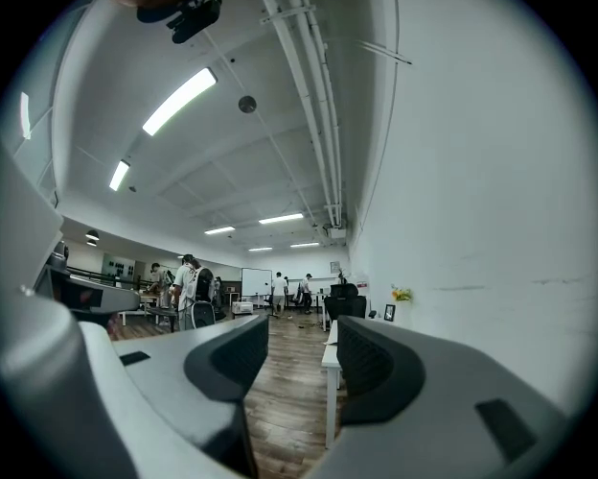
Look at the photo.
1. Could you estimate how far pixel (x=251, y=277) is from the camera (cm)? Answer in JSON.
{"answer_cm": 458.6}
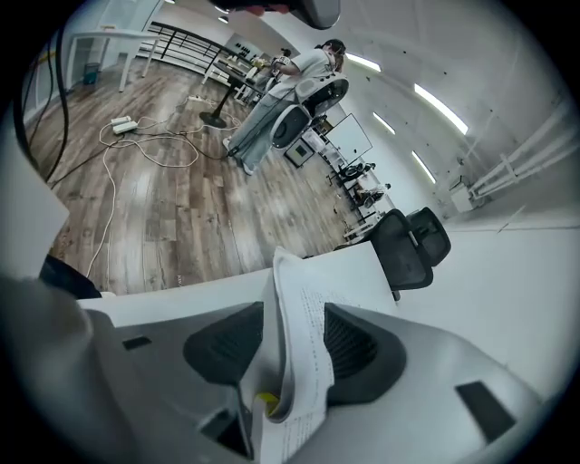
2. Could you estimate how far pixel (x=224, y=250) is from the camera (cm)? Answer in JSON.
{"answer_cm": 91.1}
